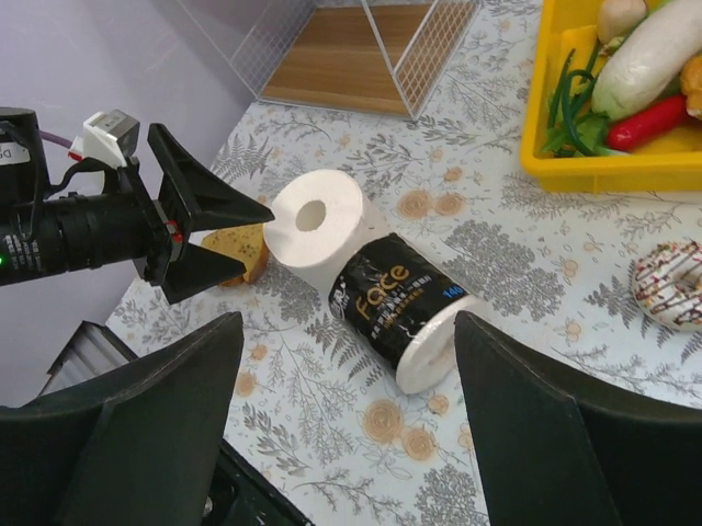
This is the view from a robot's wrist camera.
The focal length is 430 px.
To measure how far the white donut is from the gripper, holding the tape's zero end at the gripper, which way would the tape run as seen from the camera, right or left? Right
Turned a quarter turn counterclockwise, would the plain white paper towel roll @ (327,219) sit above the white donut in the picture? No
